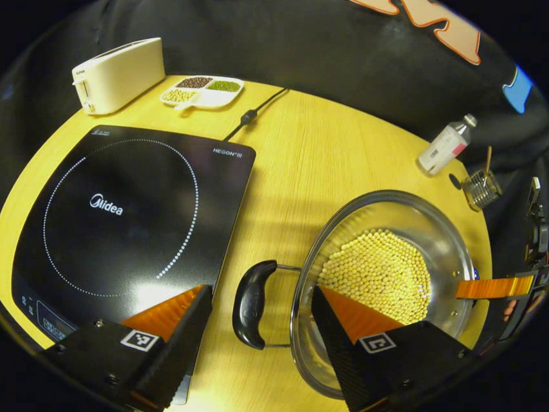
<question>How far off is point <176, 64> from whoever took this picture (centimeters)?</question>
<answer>38.1 cm.</answer>
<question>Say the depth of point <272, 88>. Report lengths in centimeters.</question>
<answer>41.5 cm.</answer>
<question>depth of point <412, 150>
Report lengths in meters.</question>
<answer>0.403 m.</answer>
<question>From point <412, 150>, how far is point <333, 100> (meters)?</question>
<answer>0.241 m.</answer>
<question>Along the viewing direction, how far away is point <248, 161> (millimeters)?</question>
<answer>225 mm.</answer>
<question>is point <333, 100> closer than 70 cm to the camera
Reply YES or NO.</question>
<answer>YES.</answer>
